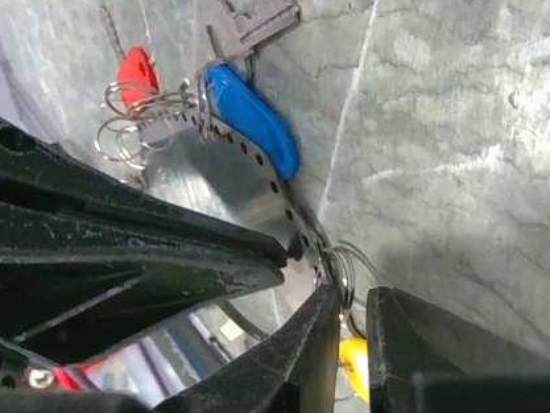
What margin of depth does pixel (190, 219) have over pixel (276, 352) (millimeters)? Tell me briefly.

It's 75 mm deeper.

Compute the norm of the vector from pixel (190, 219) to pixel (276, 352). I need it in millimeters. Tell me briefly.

My estimate is 82 mm.

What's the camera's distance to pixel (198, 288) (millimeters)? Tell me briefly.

The depth is 182 mm.

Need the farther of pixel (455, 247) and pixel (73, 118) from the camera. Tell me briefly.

Farther: pixel (73, 118)

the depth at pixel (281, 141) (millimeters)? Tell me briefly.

The depth is 163 mm.

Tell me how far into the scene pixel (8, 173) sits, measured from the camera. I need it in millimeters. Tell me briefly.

It's roughly 161 mm from the lens.

